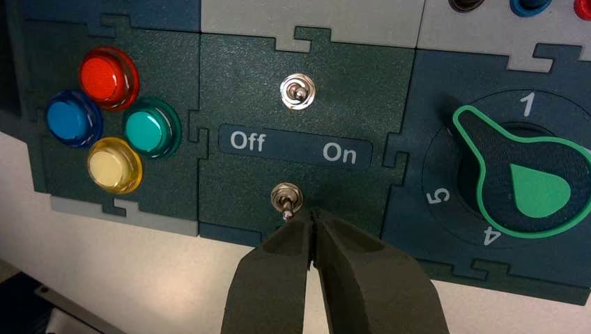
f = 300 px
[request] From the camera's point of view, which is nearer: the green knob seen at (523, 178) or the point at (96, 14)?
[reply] the green knob seen at (523, 178)
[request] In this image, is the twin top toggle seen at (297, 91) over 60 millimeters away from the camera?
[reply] yes
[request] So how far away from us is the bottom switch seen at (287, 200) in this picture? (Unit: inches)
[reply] 6.0 inches
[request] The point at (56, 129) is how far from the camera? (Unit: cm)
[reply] 15.9 centimeters
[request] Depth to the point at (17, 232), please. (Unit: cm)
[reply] 31.4 centimeters
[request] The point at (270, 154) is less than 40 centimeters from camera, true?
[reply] yes
